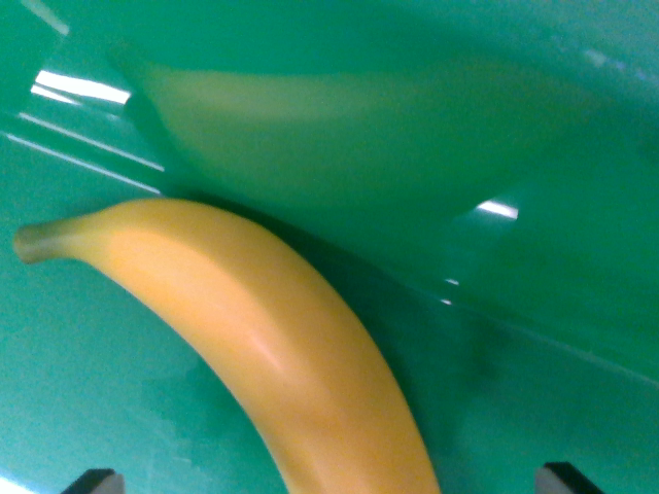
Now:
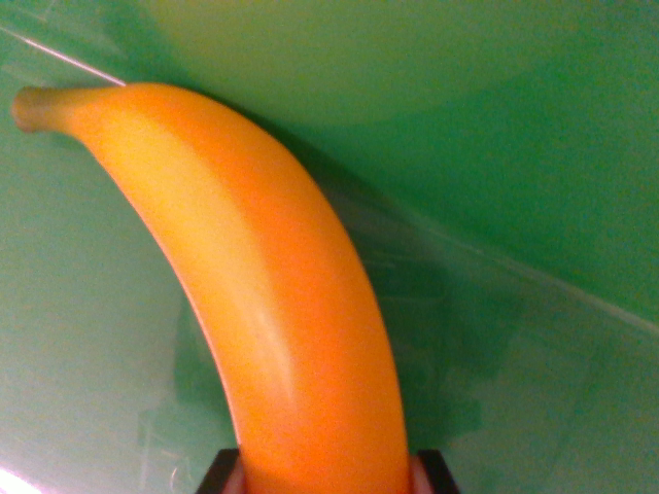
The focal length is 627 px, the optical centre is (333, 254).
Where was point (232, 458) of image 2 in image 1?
on the gripper
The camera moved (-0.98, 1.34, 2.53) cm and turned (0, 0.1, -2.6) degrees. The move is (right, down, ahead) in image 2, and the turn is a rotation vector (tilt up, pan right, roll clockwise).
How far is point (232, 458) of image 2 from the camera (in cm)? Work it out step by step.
In image 1: it moves with the camera, so can't triangulate
Depth by eye ≈ 14.5 cm
